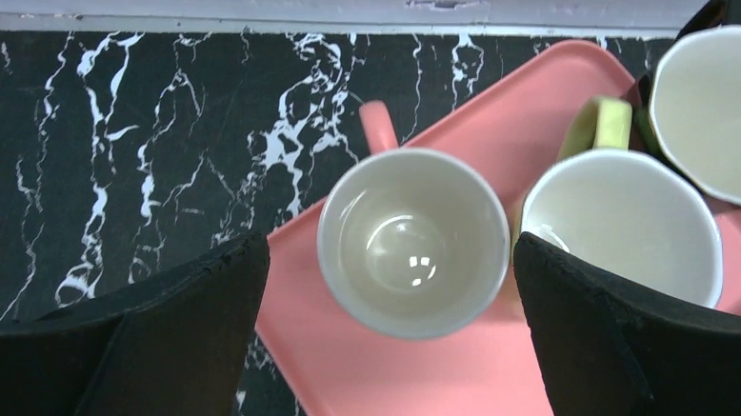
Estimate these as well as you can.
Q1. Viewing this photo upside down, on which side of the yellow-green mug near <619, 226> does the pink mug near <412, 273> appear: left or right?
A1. Right

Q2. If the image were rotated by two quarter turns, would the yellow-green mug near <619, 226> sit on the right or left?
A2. Left

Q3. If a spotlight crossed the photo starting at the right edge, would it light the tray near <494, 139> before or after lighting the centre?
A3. Before

